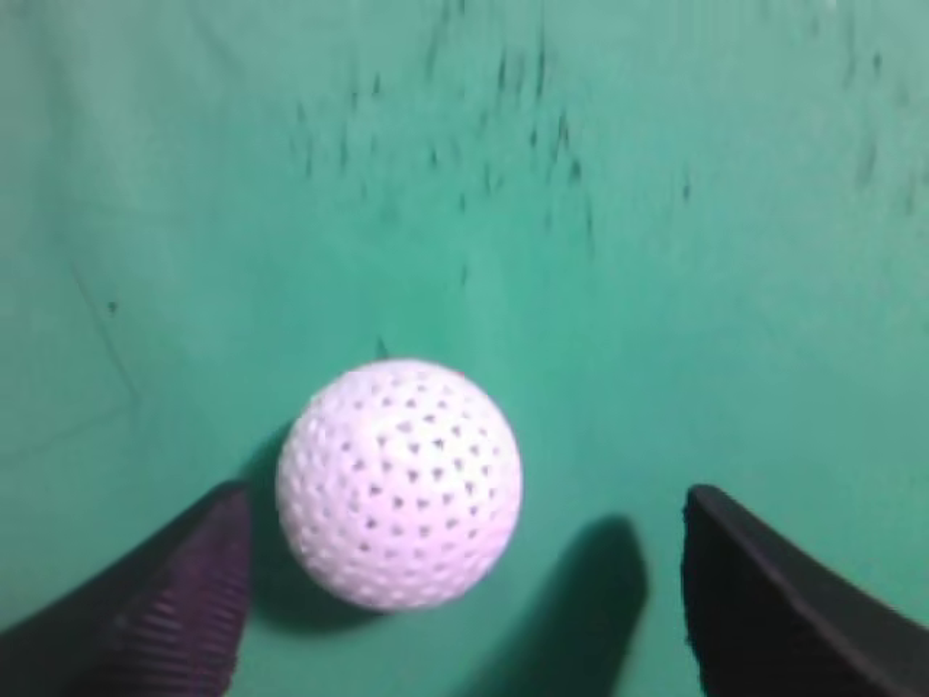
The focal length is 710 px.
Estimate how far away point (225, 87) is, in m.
0.138
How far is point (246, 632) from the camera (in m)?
0.138
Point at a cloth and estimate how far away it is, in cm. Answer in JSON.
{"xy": [508, 87], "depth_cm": 13.8}
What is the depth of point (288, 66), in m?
0.138
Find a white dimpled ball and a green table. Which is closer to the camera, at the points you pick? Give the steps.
White dimpled ball: at (399, 482), depth ≈ 10.7 cm
Green table: at (682, 291), depth ≈ 13.8 cm
Depths: 10.7 < 13.8
Answer: white dimpled ball
